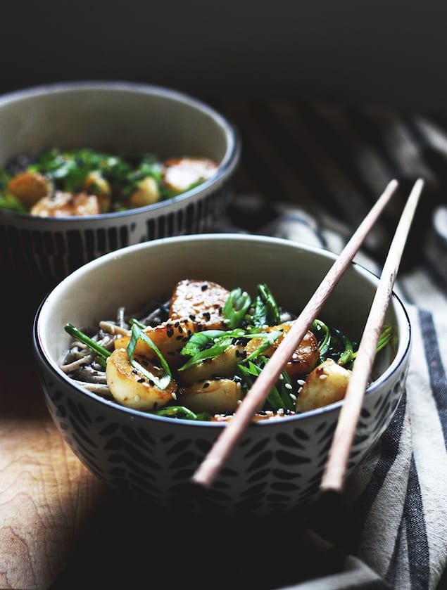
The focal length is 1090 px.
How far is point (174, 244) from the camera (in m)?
0.542
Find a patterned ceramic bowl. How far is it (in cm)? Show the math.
Location: (183, 442)
Endpoints: (39, 369), (403, 380)
Size in pixels = √((403 − 39)² + (380 − 369)²) = 364 px
Physical size ≈ 15.0 cm
Depth = focal length × physical size ÷ size in pixels = 1090 × 15.0 ÷ 364 = 44.9 cm
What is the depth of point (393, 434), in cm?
51.2
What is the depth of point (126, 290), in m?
0.540
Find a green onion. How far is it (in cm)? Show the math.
Location: (141, 368)
Endpoints: (131, 326), (166, 387)
Size in pixels = √((166 − 131)² + (387 − 326)²) = 70 px
Physical size ≈ 3.0 cm
Depth = focal length × physical size ÷ size in pixels = 1090 × 3.0 ÷ 70 = 46.7 cm
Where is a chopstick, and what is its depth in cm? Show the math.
Location: (367, 354)
Endpoints: (326, 491), (419, 178)
Size in pixels = √((419 − 326)² + (491 − 178)²) = 327 px
Physical size ≈ 12.8 cm
Depth = focal length × physical size ÷ size in pixels = 1090 × 12.8 ÷ 327 = 42.7 cm
